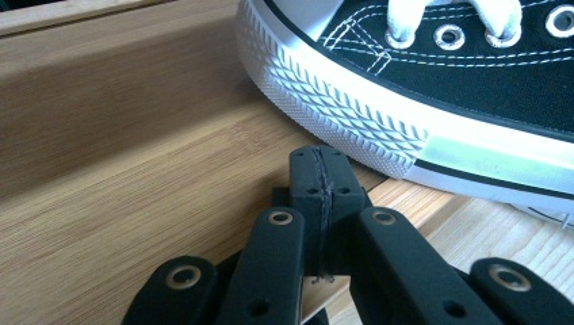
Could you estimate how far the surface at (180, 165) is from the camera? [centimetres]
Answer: 12.2 centimetres
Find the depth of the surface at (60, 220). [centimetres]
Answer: 10.3 centimetres
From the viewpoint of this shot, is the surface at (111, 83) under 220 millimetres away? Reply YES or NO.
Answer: YES
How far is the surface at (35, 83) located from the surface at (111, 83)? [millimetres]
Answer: 36 millimetres
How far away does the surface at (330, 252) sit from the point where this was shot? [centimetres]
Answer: 7.9 centimetres
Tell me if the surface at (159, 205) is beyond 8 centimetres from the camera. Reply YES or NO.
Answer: YES
